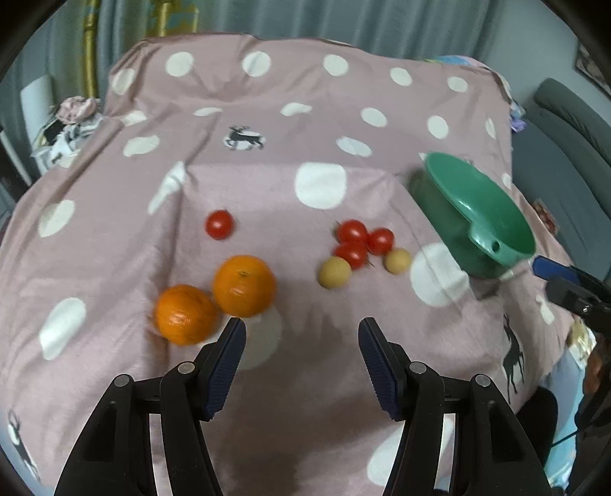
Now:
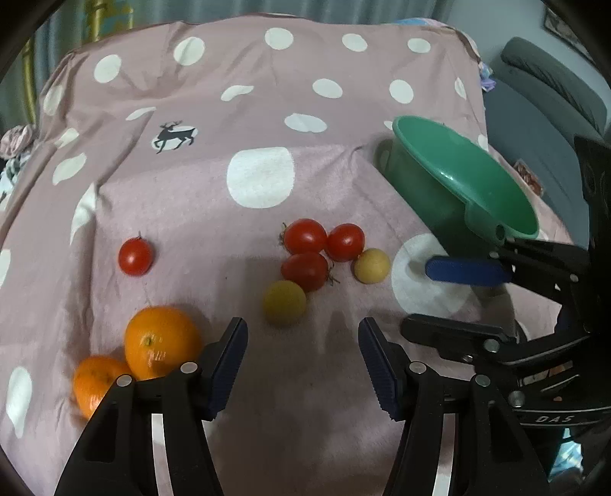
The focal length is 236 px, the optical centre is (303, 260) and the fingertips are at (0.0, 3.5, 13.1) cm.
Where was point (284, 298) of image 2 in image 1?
[337, 268]
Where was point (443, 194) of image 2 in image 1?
[456, 215]
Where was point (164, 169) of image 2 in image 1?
[245, 164]
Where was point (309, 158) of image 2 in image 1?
[357, 176]
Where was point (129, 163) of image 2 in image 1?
[208, 153]
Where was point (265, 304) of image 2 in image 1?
[319, 273]
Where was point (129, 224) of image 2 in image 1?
[213, 201]
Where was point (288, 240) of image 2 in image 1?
[339, 232]
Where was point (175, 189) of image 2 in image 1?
[253, 181]
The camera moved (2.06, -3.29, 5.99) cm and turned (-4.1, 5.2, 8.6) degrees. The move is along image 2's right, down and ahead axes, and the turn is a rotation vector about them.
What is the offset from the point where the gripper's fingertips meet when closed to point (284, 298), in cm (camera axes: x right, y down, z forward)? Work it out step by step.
In image 1: (337, 268)
Lens distortion: small
With the camera's turn undone = (337, 268) rotated by (4.1, -5.2, -8.6) degrees = (315, 248)
Parallax in y = 248 − 298 = -50 px
Pixels from centre = 248 − 260 = -12 px
Depth = (focal length × move down − pixels from centre × move ahead) ÷ parallax = (236 × (-3.29) − (-12) × 5.99) ÷ (-50) = (-776.44 − (-71.88)) ÷ (-50) = -704.56 ÷ (-50) = 14.1 cm
Right of the camera = (x − centre x) × depth ÷ focal length = (284 − 303) × 14.1 ÷ 236 = -1.1 cm
Down from the camera = (y − centre y) × depth ÷ focal length = (298 − 260) × 14.1 ÷ 236 = 2.3 cm
Offset = (right, down, depth) − fingertips = (-1.1, 2.3, 14.1) − (0.0, 3.5, 13.1) = (-1.1, -1.2, 1.0) cm
If I closed now, would that point be between the fingertips? maybe
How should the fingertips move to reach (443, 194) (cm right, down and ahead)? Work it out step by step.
In image 1: (456, 215)
Lens distortion: too large to triangulate
Estimated depth ≈ 15.7 cm
Right of the camera ≈ 11.0 cm
Down from the camera ≈ -5.2 cm
Offset = (right, down, depth) − fingertips = (11.0, -5.2, 15.7) − (0.0, 3.5, 13.1) = (11.0, -8.7, 2.6) cm
If I closed now, would that point be between the fingertips? no
